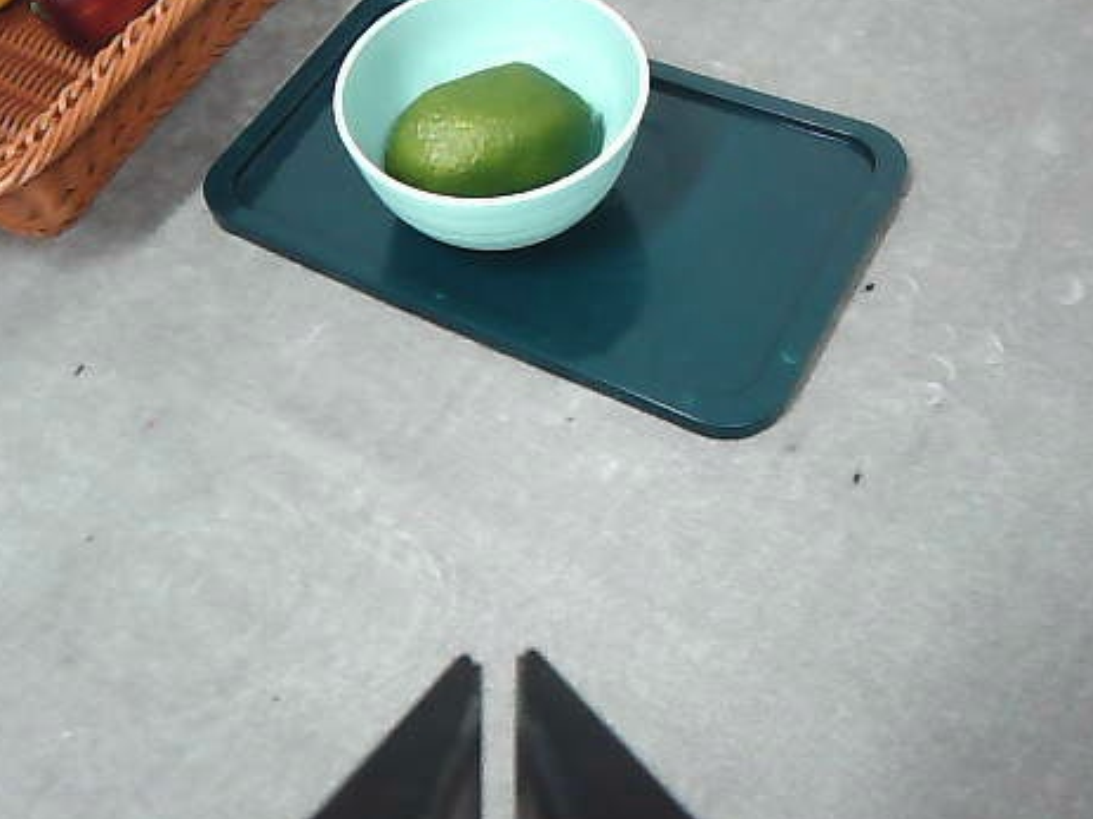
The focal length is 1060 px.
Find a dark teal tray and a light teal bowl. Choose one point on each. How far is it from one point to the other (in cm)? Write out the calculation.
Dark teal tray: at (688, 300), depth ~ 41.7 cm
Light teal bowl: at (470, 24), depth ~ 43.4 cm
Offset in the image plane ~ 14.3 cm
Depth offset = 43.4 - 41.7 = 1.7 cm
Distance = sqrt(offset in the image plane**2 + depth offset**2) = sqrt(14.3**2 + 1.7**2) = 14.4 cm
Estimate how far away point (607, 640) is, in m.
0.354
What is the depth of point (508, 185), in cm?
40.4
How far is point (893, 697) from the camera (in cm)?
33.6
